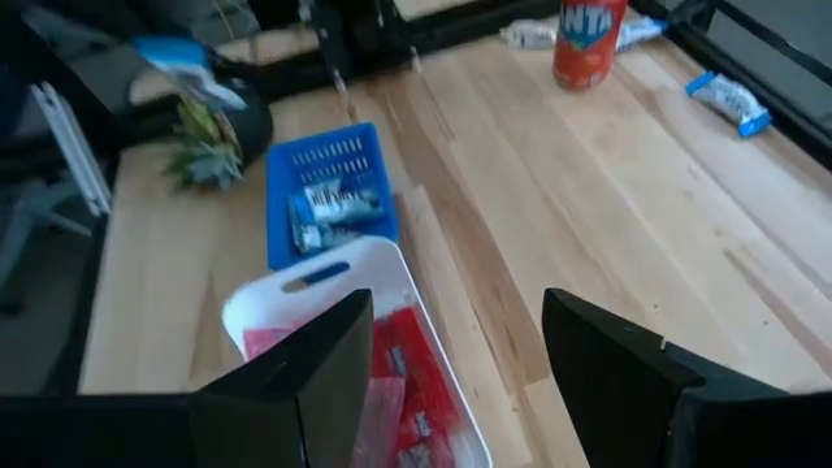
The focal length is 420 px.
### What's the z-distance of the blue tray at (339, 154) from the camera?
18 in

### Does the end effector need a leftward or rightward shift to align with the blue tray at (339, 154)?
Left

